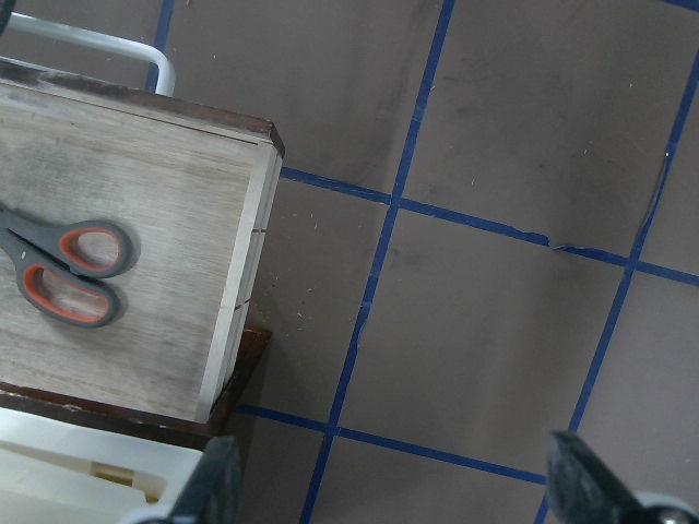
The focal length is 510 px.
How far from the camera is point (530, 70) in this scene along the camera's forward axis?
1.514 feet

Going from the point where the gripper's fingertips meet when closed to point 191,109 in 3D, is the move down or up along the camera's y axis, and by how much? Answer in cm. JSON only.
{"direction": "up", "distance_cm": 14.9}

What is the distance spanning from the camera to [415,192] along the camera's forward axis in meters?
0.48

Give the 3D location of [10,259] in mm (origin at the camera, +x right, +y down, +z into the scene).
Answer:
(-246, -3, 365)

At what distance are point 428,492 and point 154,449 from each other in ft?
1.11

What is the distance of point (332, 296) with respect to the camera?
493mm

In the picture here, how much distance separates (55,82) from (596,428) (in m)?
0.55

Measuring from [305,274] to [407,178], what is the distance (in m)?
0.13

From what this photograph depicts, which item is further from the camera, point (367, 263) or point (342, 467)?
point (342, 467)

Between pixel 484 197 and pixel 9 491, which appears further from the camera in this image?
pixel 484 197

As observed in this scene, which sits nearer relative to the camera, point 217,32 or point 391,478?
point 217,32

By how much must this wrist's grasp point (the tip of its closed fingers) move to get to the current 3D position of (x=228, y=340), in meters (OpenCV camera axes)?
(-0.092, -0.008, 0.171)

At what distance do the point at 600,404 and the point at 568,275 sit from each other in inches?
5.48

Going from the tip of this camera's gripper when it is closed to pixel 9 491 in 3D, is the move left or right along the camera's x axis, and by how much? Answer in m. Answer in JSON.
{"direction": "left", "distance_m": 0.170}

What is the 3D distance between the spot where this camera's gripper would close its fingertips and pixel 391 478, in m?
0.40

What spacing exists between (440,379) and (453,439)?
0.217 ft

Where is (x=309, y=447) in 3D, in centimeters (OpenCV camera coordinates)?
(-4.2, 18.7, 51.7)

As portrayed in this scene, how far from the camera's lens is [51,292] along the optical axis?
0.36 metres

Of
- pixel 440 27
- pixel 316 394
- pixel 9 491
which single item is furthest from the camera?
pixel 316 394

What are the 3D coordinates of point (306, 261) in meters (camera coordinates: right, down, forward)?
(-0.043, -0.002, 0.488)

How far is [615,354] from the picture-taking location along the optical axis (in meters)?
0.50

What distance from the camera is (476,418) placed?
0.51 meters

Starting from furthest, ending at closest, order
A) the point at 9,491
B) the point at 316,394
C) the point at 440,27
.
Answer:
the point at 316,394, the point at 440,27, the point at 9,491

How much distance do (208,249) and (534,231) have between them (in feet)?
1.00

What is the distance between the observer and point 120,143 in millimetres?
362

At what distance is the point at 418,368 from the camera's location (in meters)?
0.51

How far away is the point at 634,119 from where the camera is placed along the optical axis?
1.538 feet
